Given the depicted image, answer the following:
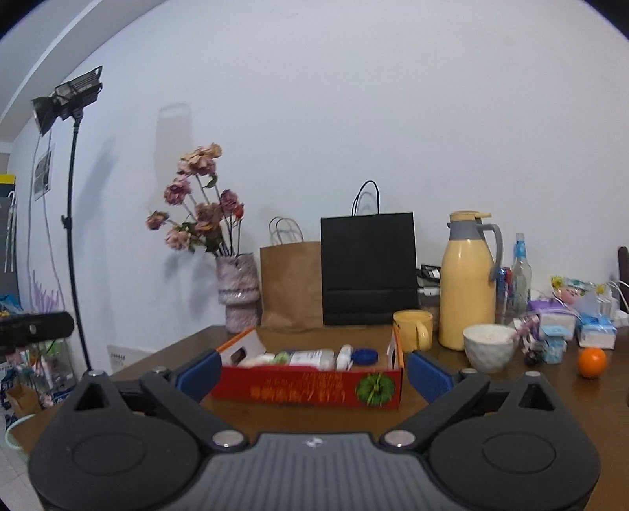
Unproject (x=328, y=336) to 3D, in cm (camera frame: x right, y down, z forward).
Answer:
(2.9, 11.7, 64.1)

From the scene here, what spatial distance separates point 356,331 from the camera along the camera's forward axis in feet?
2.051

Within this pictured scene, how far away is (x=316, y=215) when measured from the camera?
878mm

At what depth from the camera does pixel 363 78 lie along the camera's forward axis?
77.5 cm

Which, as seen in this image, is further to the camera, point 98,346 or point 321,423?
point 98,346

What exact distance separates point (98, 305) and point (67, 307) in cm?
42.6

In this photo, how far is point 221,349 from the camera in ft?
1.721

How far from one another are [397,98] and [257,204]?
0.576 m

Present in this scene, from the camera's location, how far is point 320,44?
30.97 inches

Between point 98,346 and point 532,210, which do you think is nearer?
point 532,210

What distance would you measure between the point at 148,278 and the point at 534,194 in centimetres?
146.7

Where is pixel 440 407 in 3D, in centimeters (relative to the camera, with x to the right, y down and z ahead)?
(3.3, 3.3, 6.8)

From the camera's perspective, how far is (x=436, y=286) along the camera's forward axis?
0.722 metres

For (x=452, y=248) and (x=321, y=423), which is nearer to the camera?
(x=321, y=423)

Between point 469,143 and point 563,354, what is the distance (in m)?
0.648

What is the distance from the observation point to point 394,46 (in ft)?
2.389

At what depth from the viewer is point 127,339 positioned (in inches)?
46.29

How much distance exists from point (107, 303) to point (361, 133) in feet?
4.473

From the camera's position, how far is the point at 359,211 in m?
0.844

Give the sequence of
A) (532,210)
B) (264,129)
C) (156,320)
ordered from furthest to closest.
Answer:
(156,320) → (264,129) → (532,210)

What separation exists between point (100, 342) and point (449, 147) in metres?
1.807

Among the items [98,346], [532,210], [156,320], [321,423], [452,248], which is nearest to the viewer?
[321,423]

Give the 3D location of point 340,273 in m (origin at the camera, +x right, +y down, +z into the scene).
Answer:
(0.066, -0.027, 0.777)
